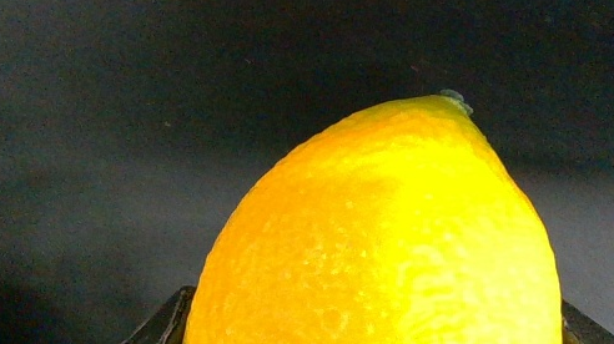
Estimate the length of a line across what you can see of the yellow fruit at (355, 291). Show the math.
Physical size ≈ 5.4 cm
Endpoints: (197, 291), (558, 291)
Size in the image = 558 - 197 = 361 px
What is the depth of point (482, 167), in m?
0.076
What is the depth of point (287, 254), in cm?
6.8
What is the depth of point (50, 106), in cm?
12.8
